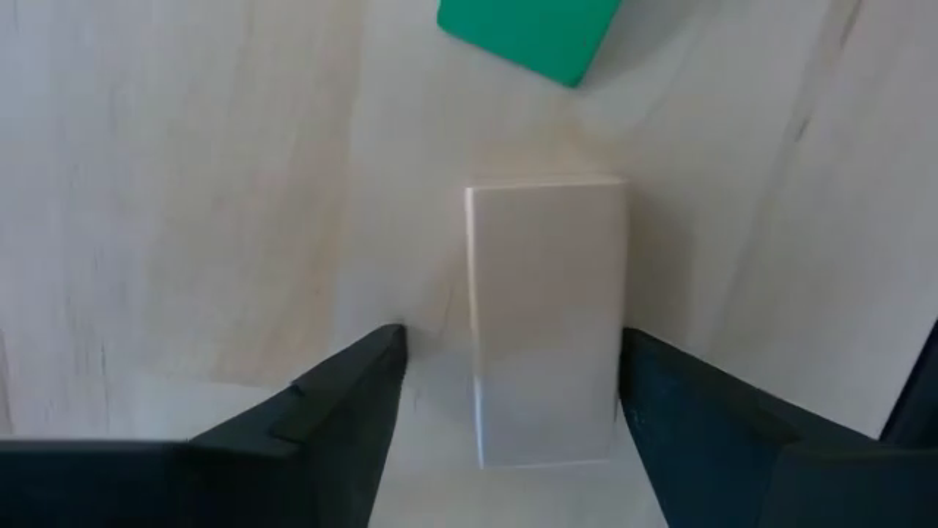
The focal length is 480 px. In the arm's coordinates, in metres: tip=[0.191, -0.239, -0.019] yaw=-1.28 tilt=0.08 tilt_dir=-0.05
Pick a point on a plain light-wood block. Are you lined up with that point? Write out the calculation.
Plain light-wood block: at (545, 317)
Where the gripper would land: (515, 351)
Gap right in the picture ≈ 0.005 m
Gap up in the picture ≈ 0.012 m
Picture right, in the arm's axes = (cos(yaw), sin(yaw)) = (cos(-1.28), sin(-1.28)) = (0.287, -0.958)
Picture up, in the arm's axes = (-sin(yaw), cos(yaw)) = (0.958, 0.287)
Move = gap right × picture right + gap up × picture up = 0.005 × (0.287, -0.958) + 0.012 × (0.958, 0.287) = (0.013, -0.001) m
Target = tip + move = (0.191, -0.239) + (0.013, -0.001) = (0.204, -0.240) m
Length of the move = √(0.013² + (-0.001)²) = 0.013 m
Lined up (within 0.02 m)? 0.013 < 0.02, so yes
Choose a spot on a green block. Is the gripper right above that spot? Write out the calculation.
Green block: at (531, 34)
Where the gripper would land: (515, 351)
Gap right in the picture ≈ 0.001 m
Gap up in the picture ≈ 0.066 m
Picture right, in the arm's axes = (cos(yaw), sin(yaw)) = (cos(-1.28), sin(-1.28)) = (0.287, -0.958)
Picture up, in the arm's axes = (-sin(yaw), cos(yaw)) = (0.958, 0.287)
Move = gap right × picture right + gap up × picture up = 0.001 × (0.287, -0.958) + 0.066 × (0.958, 0.287) = (0.064, 0.018) m
Target = tip + move = (0.191, -0.239) + (0.064, 0.018) = (0.255, -0.221) m
Length of the move = √(0.064² + 0.018²) = 0.066 m
Lined up (within 0.02 m)? 0.066 ≥ 0.02, so no
